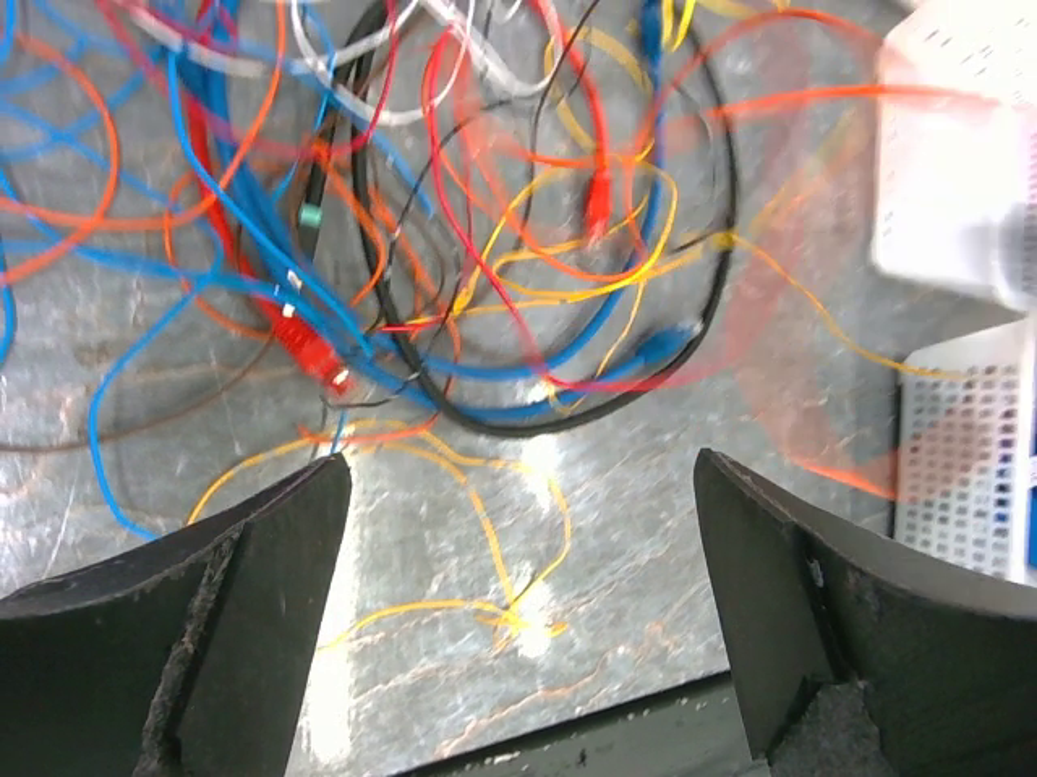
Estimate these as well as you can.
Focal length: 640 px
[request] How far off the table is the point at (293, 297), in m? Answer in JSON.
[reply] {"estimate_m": 0.018}
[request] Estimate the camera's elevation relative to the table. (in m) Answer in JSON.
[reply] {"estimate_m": 0.272}
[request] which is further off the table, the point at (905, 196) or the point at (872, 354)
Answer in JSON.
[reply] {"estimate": "point at (905, 196)"}
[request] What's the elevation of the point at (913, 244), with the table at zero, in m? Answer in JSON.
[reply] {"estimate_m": 0.041}
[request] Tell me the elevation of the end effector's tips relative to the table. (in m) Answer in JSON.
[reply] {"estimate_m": 0.147}
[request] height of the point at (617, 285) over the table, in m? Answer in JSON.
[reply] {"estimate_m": 0.000}
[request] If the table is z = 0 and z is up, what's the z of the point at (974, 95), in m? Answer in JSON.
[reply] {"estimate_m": 0.088}
